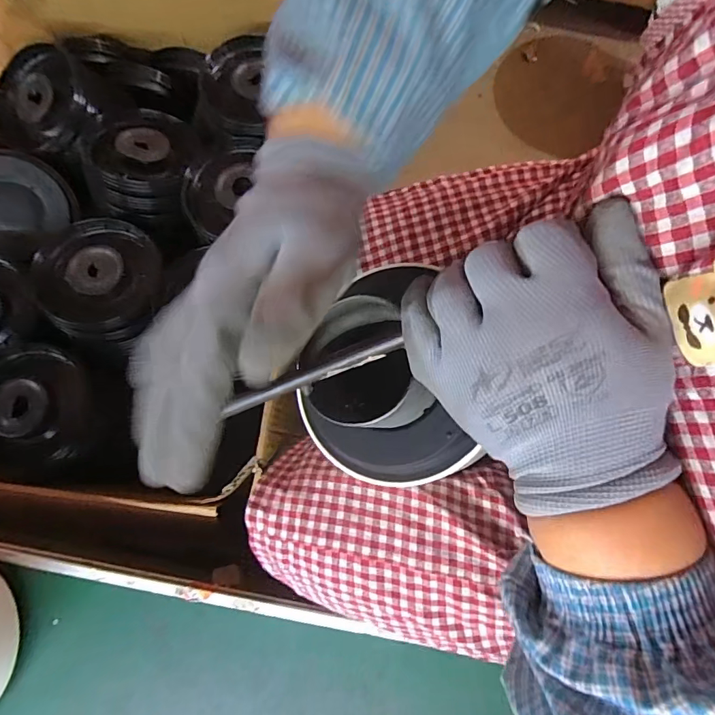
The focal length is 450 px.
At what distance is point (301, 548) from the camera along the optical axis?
0.330 m

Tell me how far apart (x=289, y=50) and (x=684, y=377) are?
0.737 feet

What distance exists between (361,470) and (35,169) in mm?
566

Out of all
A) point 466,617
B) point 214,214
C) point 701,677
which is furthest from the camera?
point 214,214

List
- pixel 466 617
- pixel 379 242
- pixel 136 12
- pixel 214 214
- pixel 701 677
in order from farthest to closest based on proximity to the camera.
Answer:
1. pixel 136 12
2. pixel 214 214
3. pixel 379 242
4. pixel 466 617
5. pixel 701 677

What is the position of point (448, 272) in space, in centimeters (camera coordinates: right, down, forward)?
(4.1, -3.9, 20.2)

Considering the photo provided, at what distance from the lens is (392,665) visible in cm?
37.5

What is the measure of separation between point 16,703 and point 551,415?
1.548 ft

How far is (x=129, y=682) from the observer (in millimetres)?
375

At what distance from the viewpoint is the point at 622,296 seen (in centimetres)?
18.0

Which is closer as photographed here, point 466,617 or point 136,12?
point 466,617

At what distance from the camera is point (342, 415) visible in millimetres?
298

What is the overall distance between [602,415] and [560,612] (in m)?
0.091

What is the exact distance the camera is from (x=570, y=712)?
17.3 cm

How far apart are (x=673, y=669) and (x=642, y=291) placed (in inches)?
5.44

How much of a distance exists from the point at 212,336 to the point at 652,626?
202 millimetres

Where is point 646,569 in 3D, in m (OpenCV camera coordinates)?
(0.109, 0.080, 0.168)

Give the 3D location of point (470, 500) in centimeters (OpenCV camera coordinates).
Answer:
(8.2, 10.3, 32.2)

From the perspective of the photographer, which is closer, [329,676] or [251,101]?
[329,676]

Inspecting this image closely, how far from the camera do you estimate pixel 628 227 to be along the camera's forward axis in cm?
17.8

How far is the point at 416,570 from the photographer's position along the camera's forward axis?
309 millimetres

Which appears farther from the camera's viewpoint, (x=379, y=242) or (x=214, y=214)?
(x=214, y=214)

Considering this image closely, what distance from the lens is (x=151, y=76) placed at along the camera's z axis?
0.646 meters
